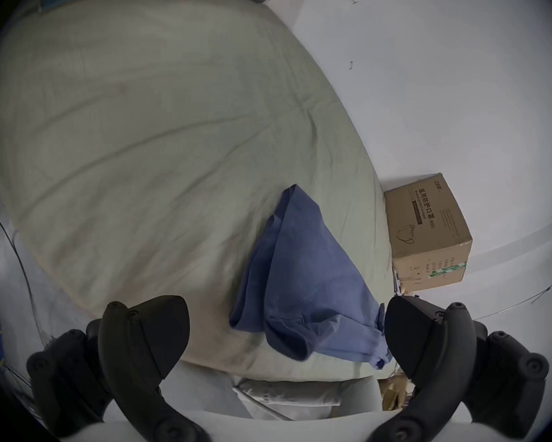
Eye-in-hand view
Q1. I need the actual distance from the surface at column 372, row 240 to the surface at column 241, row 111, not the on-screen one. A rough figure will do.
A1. Around 0.55 m.

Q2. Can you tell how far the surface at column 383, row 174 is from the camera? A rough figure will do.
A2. Around 1.17 m.

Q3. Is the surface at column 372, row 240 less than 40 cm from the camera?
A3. No.

